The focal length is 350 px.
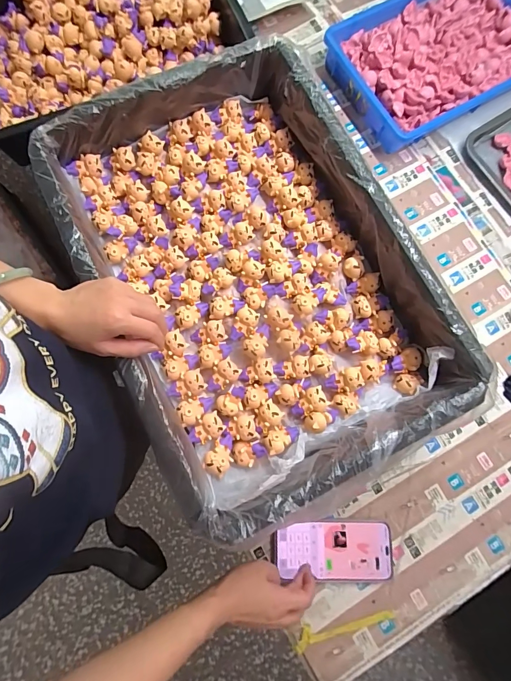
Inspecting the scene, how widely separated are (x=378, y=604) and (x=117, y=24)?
0.997 metres

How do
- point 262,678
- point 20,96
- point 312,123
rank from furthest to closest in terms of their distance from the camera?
1. point 262,678
2. point 20,96
3. point 312,123

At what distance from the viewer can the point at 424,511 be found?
0.548 metres

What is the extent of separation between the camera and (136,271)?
44.5cm

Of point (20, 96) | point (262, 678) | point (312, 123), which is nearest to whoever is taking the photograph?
point (312, 123)

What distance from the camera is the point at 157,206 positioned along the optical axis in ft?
1.566

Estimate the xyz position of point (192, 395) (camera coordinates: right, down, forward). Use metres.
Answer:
(-0.078, 0.064, 0.432)

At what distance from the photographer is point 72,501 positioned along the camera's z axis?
0.298 metres

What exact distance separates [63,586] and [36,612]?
0.350ft

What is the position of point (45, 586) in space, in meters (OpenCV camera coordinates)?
(-0.684, 0.790, 1.183)

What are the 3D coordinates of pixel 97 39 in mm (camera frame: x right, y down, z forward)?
(-277, -530, 558)

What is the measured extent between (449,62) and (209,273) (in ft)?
1.999

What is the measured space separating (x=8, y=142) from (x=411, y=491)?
785mm

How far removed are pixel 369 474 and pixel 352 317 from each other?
0.195m

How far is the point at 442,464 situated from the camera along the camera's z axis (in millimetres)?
559

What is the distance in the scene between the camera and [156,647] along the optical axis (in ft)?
1.144

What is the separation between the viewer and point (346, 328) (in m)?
0.469

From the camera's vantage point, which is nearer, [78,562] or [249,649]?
[78,562]

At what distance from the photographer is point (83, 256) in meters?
0.373

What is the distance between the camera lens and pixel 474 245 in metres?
0.612

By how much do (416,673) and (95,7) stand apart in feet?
6.471

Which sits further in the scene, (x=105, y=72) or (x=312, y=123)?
(x=105, y=72)

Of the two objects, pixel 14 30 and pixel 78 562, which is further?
pixel 14 30
